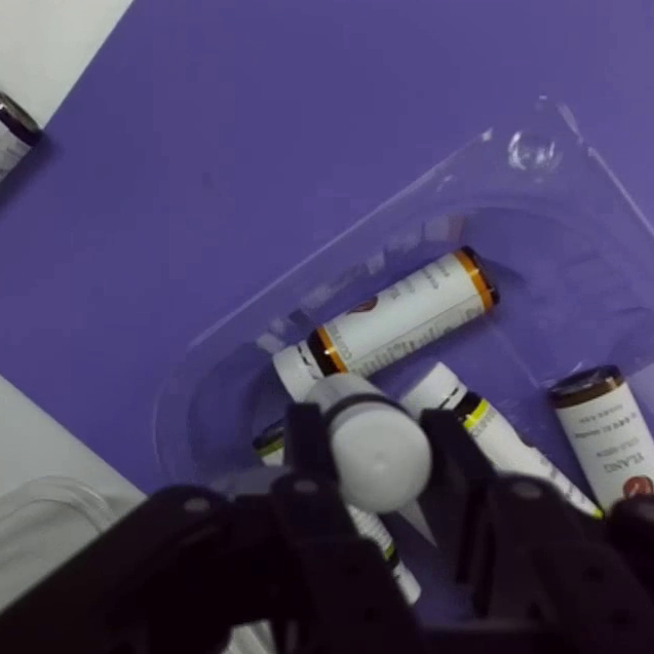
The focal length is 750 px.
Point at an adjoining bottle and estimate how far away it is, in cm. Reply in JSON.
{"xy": [447, 294], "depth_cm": 25.0}
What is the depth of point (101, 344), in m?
0.295
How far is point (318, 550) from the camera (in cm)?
10.2
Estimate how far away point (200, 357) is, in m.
0.290
